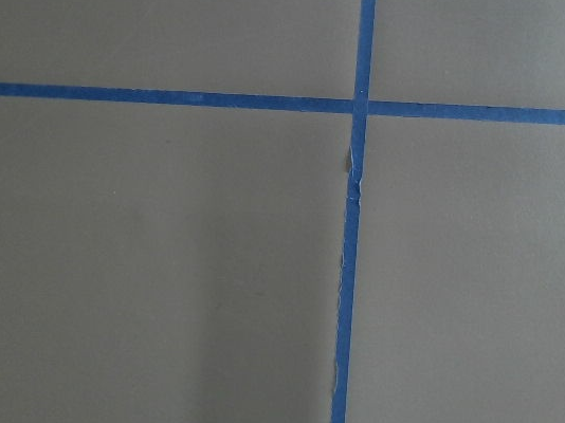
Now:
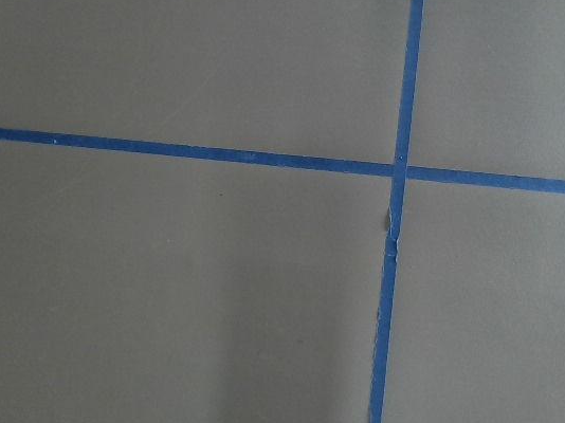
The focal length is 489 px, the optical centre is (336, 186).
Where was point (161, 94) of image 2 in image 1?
[97, 34]
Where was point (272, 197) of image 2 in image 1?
[223, 141]
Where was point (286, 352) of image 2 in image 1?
[246, 305]
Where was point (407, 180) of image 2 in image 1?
[369, 116]
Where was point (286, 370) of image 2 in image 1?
[247, 324]
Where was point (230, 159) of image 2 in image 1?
[176, 101]
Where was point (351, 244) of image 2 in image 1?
[311, 189]
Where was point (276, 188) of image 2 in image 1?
[227, 131]
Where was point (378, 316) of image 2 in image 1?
[342, 264]
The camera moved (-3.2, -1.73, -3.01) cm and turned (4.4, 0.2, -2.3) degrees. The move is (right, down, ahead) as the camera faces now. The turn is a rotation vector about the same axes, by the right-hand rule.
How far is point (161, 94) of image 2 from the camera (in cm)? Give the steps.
In image 1: (97, 34)
Lens distortion: small
Without the rotation = (97, 34) rotated by (-4.4, -0.2, 2.3) degrees = (105, 65)
Parallax in x = 105 − 161 = -56 px
Pixels from centre = 105 − 336 = -231 px
Depth = (focal length × move right − pixels from centre × move ahead) / parallax = (489 × (-3.2) − (-231) × (-3.01)) / (-56) = (-1564.8 − 695.31) / (-56) = -2260.11 / (-56) = 40.4 cm
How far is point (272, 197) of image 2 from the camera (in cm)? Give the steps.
In image 1: (223, 141)
Lens distortion: small
Without the rotation = (223, 141) rotated by (-4.4, -0.2, 2.3) degrees = (223, 174)
Parallax in x = 223 − 272 = -49 px
Pixels from centre = 223 − 336 = -113 px
Depth = (focal length × move right − pixels from centre × move ahead) / parallax = (489 × (-3.2) − (-113) × (-3.01)) / (-49) = (-1564.8 − 340.13) / (-49) = -1904.93 / (-49) = 38.9 cm
